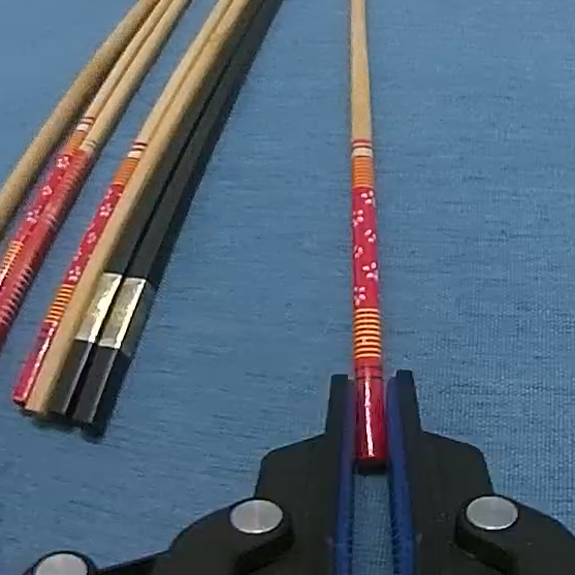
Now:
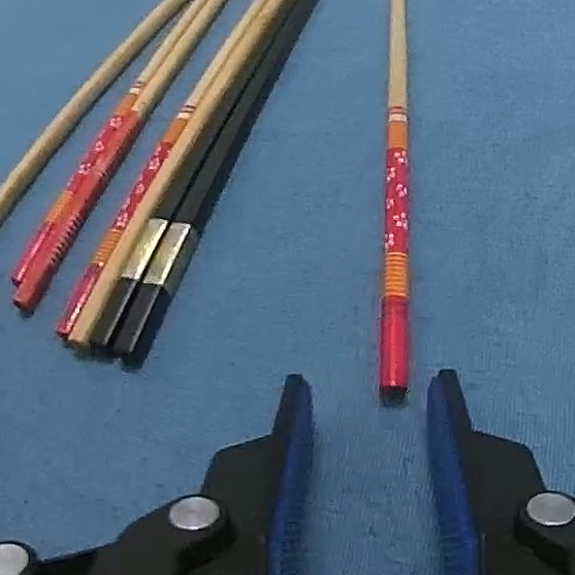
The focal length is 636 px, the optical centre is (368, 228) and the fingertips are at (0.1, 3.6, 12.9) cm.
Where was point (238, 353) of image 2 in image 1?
[204, 419]
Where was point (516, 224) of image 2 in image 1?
[493, 265]
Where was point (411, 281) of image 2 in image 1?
[384, 337]
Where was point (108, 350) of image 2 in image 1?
[67, 419]
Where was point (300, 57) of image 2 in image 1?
[256, 83]
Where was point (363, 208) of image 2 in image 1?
[329, 252]
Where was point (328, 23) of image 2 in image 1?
[284, 44]
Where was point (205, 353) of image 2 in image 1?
[169, 420]
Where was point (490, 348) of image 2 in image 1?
[472, 405]
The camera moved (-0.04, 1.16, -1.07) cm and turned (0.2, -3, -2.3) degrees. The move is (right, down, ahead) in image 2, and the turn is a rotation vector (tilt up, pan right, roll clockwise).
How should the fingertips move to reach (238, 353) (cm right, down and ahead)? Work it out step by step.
Match in image 1: (204, 419)
Lens distortion: too large to triangulate
Depth ≈ 14.2 cm
Right of the camera = (x - centre x) · depth / focal length = (238 - 368) · 14.2 / 636 = -2.9 cm
Down from the camera = (y - centre y) · depth / focal length = (353 - 228) · 14.2 / 636 = 2.8 cm
From the fingertips = (right, down, depth) - fingertips = (-2.9, 2.8, 14.2) - (0.1, 3.6, 12.9) = (-3.0, -0.8, 1.3) cm
Would the fingertips close on that exact spot? maybe
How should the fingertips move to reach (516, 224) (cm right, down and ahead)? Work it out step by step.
Match in image 1: (493, 265)
Lens distortion: small
Without the rotation = (493, 265) rotated by (-0.2, 3, 2.3) degrees = (526, 273)
Parallax in y = 273 - 224 = 49 px
Pixels from centre = 273 - 228 = 45 px
Depth = (focal length · move down - pixels from centre · move ahead) / parallax = (636 · 1.16 - 45 · (-1.07)) / 49 = (737.76 - (-48.15)) / 49 = 785.91 / 49 = 16.0 cm
Right of the camera = (x - centre x) · depth / focal length = (516 - 368) · 16.0 / 636 = 3.7 cm
Down from the camera = (y - centre y) · depth / focal length = (224 - 228) · 16.0 / 636 = -0.1 cm
From the fingertips = (right, down, depth) - fingertips = (3.7, -0.1, 16.0) - (0.1, 3.6, 12.9) = (3.6, -3.7, 3.1) cm
Would the fingertips close on that exact spot? no
